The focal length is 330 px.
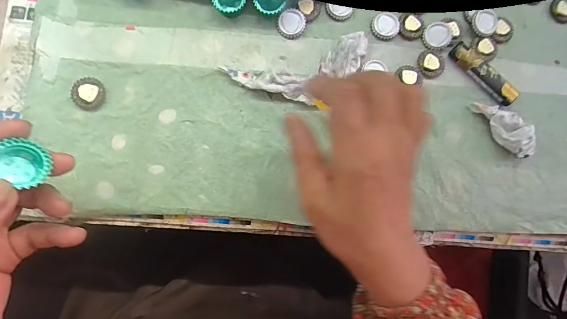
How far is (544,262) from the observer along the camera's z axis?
568 mm

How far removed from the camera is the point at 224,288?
38.9cm

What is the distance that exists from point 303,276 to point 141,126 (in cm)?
27.3

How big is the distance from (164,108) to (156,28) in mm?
80

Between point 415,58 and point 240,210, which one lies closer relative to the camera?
point 240,210

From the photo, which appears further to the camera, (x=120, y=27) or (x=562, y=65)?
(x=562, y=65)

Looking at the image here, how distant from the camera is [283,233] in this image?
1.028 feet

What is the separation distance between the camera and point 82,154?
297 mm

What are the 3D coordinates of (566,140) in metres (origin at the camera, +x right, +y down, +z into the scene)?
(0.290, -0.020, 0.340)

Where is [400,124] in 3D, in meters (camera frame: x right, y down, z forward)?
(0.076, -0.023, 0.217)

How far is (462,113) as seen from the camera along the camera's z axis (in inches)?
13.30

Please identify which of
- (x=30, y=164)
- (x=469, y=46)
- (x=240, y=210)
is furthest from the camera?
(x=469, y=46)

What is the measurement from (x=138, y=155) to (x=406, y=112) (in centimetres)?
23.2

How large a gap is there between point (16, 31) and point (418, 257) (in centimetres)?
40.1

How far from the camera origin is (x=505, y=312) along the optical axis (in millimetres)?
508

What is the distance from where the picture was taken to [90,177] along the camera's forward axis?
0.966 feet

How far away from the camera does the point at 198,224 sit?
1.003ft

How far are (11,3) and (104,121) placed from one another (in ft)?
0.480

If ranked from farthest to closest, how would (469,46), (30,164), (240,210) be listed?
(469,46)
(240,210)
(30,164)

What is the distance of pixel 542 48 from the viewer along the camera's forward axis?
0.355 meters

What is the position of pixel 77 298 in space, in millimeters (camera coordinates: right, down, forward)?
(-239, 162, 387)

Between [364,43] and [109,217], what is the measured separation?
0.290m
